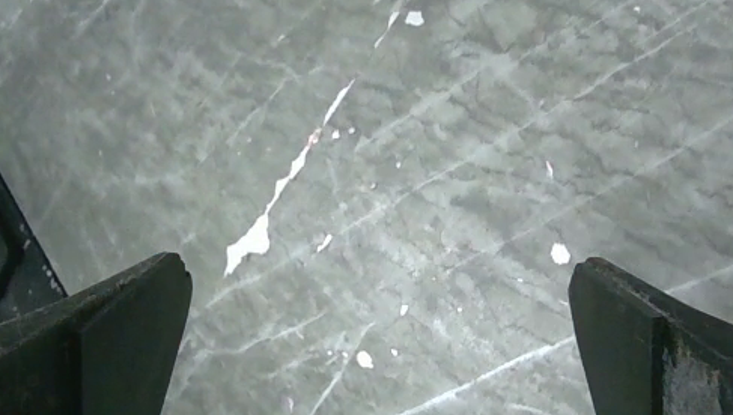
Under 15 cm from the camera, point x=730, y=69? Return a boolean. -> false
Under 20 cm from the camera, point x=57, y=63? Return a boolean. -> false
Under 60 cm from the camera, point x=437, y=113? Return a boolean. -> true
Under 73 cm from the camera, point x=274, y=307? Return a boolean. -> true
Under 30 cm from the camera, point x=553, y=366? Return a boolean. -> true
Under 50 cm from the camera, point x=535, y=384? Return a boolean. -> true
